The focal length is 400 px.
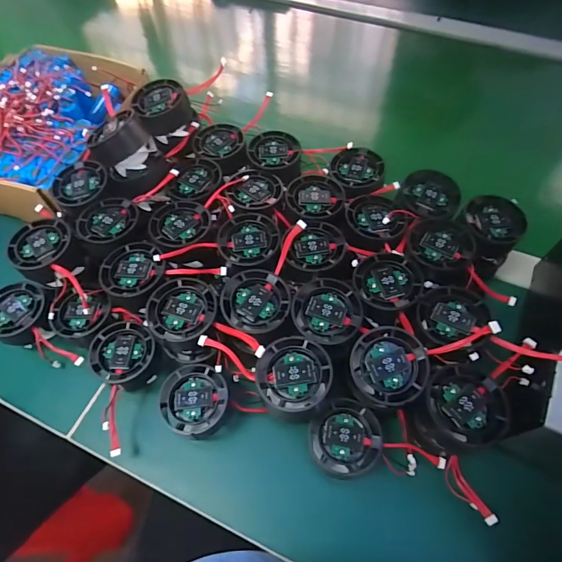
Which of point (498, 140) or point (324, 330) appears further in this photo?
point (498, 140)

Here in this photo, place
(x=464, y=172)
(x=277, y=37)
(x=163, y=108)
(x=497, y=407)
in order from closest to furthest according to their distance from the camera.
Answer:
(x=497, y=407) → (x=163, y=108) → (x=464, y=172) → (x=277, y=37)

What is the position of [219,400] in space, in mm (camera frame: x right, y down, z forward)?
(-47, 91, 303)

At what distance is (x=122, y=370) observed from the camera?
1.050ft

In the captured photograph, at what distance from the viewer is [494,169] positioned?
101.3 cm

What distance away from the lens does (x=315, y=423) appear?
291 millimetres

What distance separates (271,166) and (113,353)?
0.715 ft

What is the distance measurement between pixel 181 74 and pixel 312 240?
2.633 m

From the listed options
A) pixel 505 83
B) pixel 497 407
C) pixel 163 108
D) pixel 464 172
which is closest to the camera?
pixel 497 407

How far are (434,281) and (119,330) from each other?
0.262 metres

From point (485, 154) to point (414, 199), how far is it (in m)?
0.848

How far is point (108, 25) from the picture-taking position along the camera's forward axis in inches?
39.80

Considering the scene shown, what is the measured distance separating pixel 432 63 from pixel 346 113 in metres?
0.999

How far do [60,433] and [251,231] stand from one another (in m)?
0.230

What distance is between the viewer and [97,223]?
0.347m

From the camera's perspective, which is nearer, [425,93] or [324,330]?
[324,330]

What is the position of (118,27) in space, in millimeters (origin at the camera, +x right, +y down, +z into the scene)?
(-417, -651, 1021)

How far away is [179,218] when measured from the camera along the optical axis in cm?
34.7

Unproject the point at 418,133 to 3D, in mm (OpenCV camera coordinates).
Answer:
(466, -499, 1348)

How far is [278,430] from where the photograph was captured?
334 millimetres

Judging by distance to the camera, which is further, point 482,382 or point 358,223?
point 358,223

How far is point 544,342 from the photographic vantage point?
0.327 metres

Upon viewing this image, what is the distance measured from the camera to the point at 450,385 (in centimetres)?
26.8
